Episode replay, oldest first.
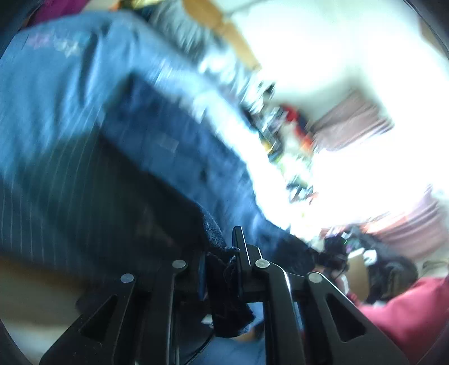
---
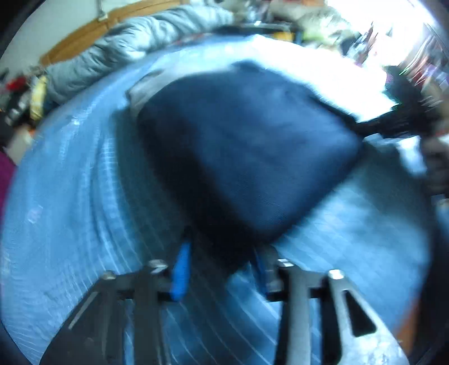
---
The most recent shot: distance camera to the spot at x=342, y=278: 0.2 feet
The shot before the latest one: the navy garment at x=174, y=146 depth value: 1.1 feet
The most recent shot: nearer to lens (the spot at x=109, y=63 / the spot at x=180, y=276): the spot at x=180, y=276
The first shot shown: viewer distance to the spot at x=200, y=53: 3.2 feet
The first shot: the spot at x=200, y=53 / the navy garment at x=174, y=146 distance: 3.6 feet
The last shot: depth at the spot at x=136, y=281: 0.2 feet
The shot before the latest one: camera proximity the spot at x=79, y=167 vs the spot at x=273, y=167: the spot at x=79, y=167
